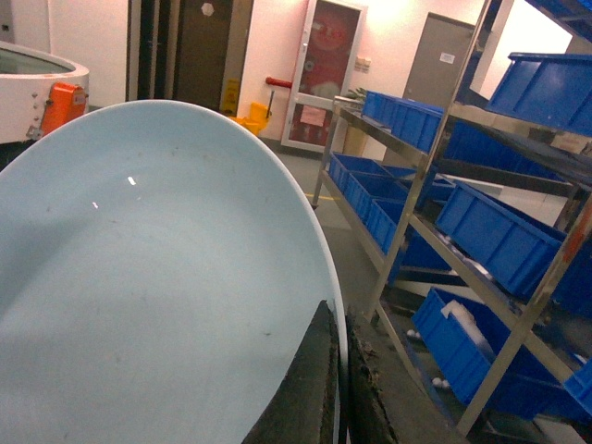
Estimate depth: the blue tray @ 377,225.
Answer:
The estimated depth of the blue tray @ 377,225 from the camera is 186.6 centimetres.
Next: the spot at 265,156 or the spot at 376,126, which is closer to the camera?
Answer:
Between the spot at 265,156 and the spot at 376,126, the one more in the foreground is the spot at 265,156.
Find the distance between the spot at 546,294 and the camera.
Answer:
Measured from the camera, the spot at 546,294 is 81.9 centimetres away.
If I'm looking through this camera, how far away is the spot at 96,359?
Answer:
The camera sees the spot at 96,359 at a depth of 12.7 centimetres.
Not the pixel distance, the real one: how far is the blue tray @ 377,225 from the spot at 96,359?
Answer:
The distance from the blue tray @ 377,225 to the spot at 96,359 is 179.8 centimetres.
